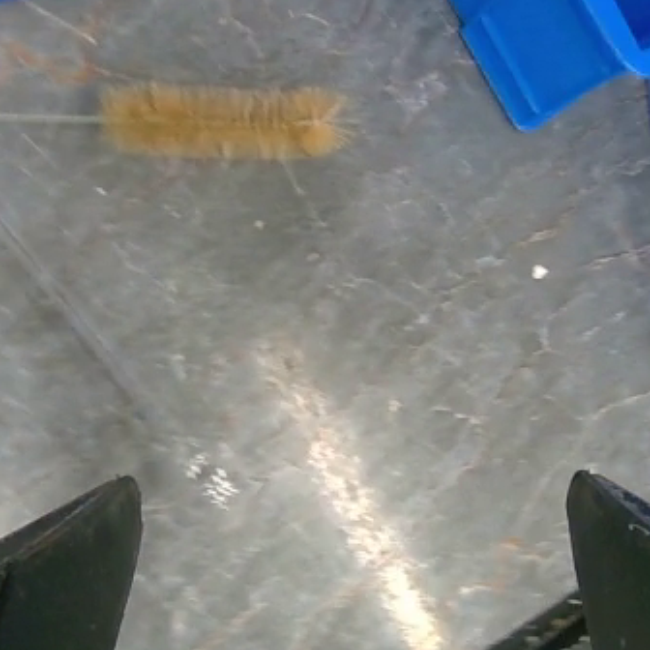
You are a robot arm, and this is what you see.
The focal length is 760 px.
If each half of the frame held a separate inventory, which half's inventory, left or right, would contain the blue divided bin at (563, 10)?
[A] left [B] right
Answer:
[B] right
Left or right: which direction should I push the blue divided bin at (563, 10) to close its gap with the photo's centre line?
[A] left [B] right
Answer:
[A] left
